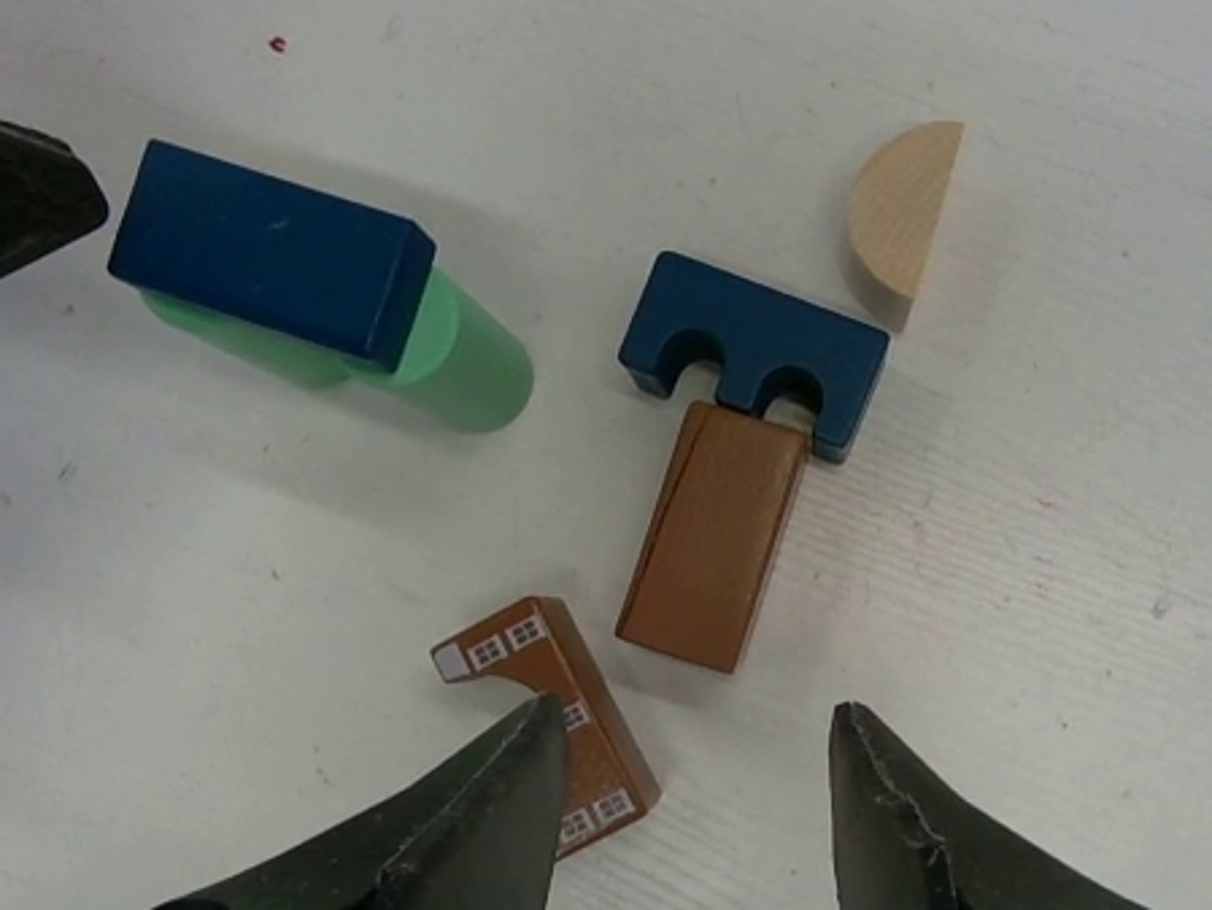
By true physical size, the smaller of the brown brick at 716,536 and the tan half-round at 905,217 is the tan half-round.
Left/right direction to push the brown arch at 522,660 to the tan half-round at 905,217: right.
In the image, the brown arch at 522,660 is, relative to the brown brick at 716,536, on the left.
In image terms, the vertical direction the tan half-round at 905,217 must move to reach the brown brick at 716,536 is down.
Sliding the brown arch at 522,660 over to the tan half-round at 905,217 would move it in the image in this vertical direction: up.
